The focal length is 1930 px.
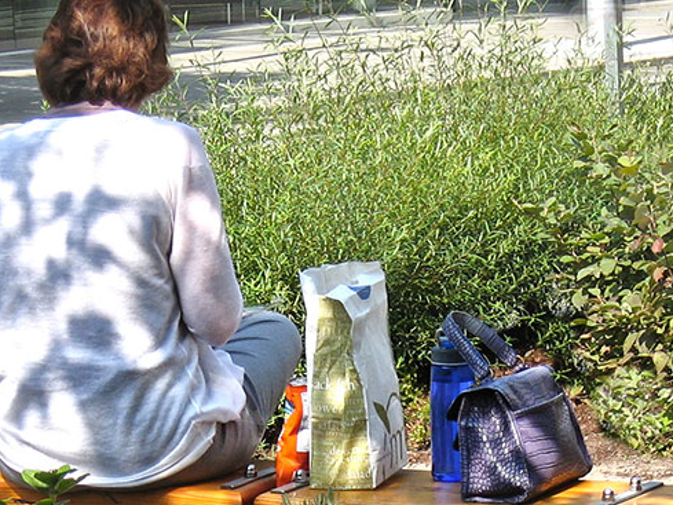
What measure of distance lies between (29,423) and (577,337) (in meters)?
2.83

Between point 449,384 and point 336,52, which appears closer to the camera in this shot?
point 449,384

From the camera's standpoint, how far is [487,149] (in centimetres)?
647

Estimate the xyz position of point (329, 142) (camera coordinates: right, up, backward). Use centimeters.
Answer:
(-2, 36, -627)

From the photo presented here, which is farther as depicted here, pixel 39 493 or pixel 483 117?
pixel 483 117

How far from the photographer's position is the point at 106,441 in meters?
3.58

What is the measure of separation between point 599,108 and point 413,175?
3.94 feet

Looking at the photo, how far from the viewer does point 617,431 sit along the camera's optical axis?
5776 mm

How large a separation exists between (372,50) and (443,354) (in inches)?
131

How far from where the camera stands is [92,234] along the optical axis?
3521 mm

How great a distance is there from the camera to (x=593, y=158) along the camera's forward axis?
6151mm

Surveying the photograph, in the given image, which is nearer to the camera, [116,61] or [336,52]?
[116,61]

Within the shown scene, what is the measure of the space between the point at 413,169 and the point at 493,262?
39 centimetres

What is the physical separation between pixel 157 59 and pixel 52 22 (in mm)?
241

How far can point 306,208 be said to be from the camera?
19.5 feet

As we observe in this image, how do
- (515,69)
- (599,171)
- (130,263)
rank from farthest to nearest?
(515,69), (599,171), (130,263)

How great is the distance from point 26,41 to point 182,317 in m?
20.7

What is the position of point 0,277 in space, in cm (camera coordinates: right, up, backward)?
(-63, -5, -359)

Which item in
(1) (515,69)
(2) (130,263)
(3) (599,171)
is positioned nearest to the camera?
(2) (130,263)

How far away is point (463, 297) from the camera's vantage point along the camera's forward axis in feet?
19.9

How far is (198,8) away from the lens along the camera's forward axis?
84.1 ft

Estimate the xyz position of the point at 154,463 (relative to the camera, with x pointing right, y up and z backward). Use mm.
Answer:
(-342, -397, -3616)

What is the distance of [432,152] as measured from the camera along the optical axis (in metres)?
6.29
